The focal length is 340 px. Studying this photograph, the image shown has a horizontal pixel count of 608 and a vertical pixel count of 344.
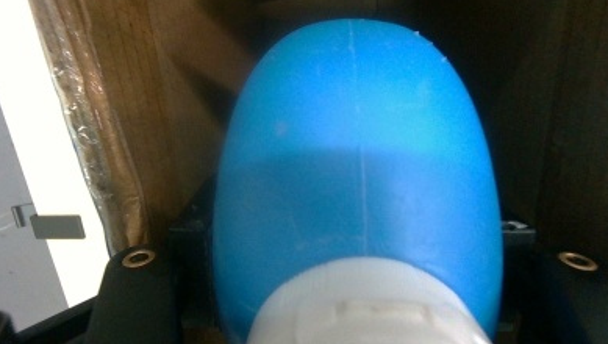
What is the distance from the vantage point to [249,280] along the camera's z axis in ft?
0.212

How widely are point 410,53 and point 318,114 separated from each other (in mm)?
25

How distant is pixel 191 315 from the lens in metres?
0.076

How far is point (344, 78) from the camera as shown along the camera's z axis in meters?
0.068

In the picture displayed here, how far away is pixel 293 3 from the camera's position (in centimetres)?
19.4

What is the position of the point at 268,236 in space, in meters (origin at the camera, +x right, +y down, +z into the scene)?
(-0.007, 0.012, 0.065)

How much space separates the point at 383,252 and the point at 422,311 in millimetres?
12

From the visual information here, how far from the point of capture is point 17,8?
0.224 m

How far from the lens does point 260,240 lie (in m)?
0.065

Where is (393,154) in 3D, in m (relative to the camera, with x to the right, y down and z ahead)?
(0.017, -0.003, 0.064)

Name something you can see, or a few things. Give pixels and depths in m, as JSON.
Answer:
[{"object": "blue bottle", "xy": [355, 175], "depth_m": 0.063}]

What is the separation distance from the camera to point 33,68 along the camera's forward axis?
235mm

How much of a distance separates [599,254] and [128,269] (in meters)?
0.093

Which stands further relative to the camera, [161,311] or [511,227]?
[511,227]

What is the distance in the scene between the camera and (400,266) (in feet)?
0.198

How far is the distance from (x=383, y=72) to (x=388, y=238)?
33 mm
